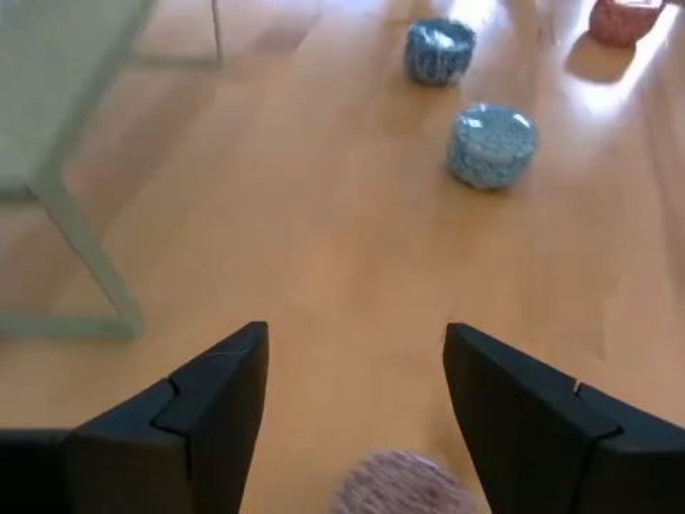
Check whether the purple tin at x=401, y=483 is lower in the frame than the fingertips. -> Yes.
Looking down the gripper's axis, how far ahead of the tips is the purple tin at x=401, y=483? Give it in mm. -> Approximately 68 mm.
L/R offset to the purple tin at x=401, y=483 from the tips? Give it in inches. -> Close to 1.2 in to the right.
